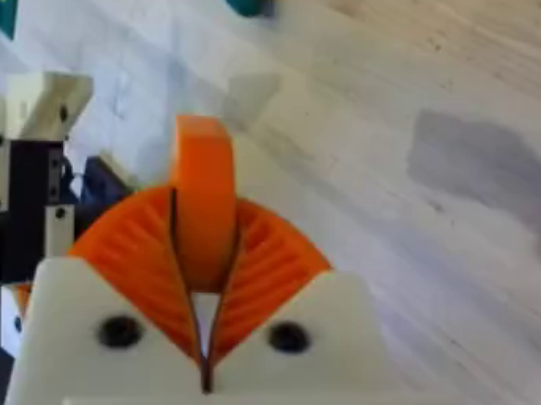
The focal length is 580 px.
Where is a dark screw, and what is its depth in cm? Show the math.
Location: (119, 334)
Opposite edges: (98, 333), (141, 333)
Size in the image = 141 - 98 = 43 px
Actual size ≈ 1.1 cm
Depth = focal length · actual size / size in the image = 580 · 1.1 / 43 = 14.8 cm
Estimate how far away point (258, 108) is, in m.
0.438
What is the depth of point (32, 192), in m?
0.376
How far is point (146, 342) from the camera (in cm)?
14.1
